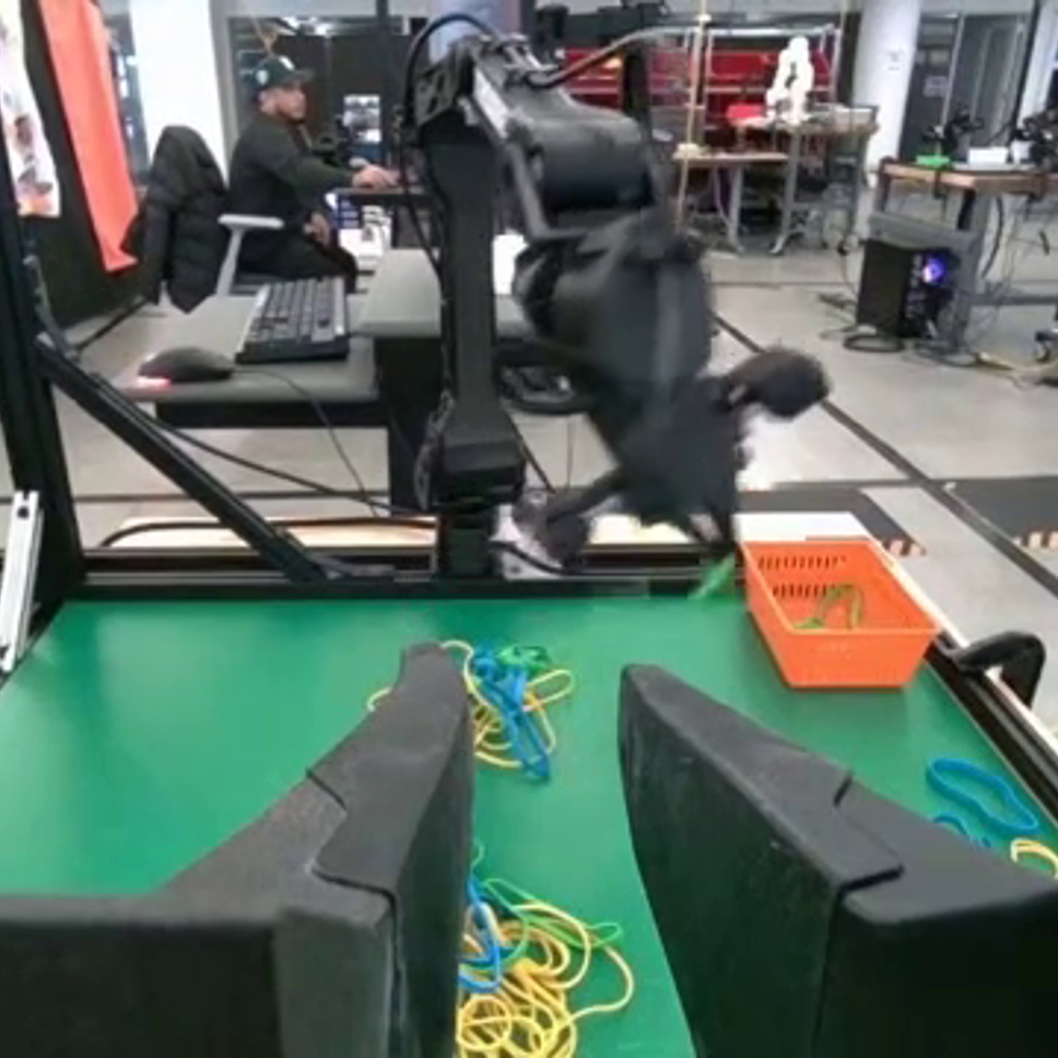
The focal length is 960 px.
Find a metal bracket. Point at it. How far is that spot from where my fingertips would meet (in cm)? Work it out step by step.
Where the fingertips would meet: pixel (555, 697), depth ~ 10.9 cm
Metal bracket: pixel (24, 509), depth ~ 78.1 cm
Forward = object depth - fingertip depth = 78.1 - 10.9 = 67.2 cm
Right of the fingertips ~ -36.8 cm
Down from the fingertips ~ -3.8 cm
Total distance = sqrt(forward**2 + right**2 + down**2) = sqrt(67.2**2 + (-36.8)**2 + (-3.8)**2) = 76.7 cm
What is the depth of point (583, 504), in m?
0.528
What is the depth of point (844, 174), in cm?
517.4
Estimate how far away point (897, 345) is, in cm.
462.5
